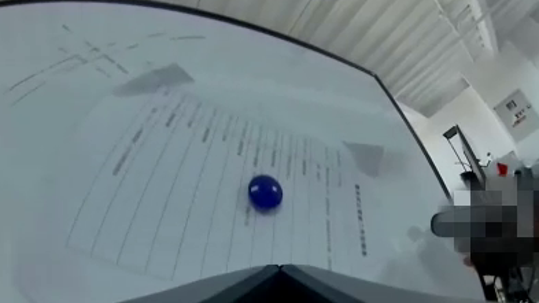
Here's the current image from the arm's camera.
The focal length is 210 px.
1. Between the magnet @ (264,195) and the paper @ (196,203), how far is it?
Approximately 5.1cm.
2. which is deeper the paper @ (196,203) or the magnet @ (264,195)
The magnet.
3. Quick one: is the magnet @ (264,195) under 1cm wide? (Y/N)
N.
